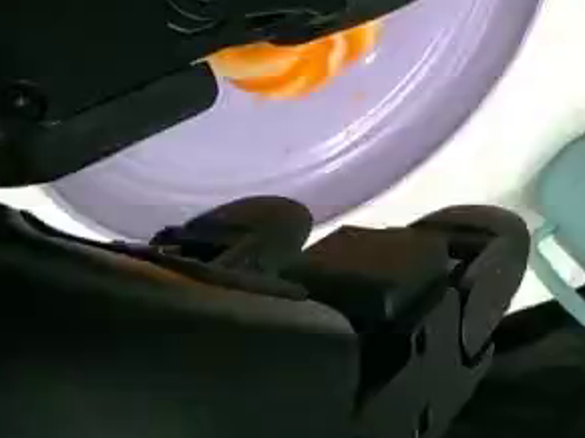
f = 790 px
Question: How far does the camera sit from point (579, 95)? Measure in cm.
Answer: Roughly 39.5 cm from the viewpoint.

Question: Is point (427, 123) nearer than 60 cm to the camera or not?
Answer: Yes.

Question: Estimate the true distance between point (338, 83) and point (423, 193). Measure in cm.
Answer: Estimated: 10.3 cm.

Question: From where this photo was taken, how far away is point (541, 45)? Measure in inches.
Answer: Depth: 13.7 in.

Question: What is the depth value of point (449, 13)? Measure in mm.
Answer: The camera is 295 mm from point (449, 13).

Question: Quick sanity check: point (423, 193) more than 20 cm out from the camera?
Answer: Yes.

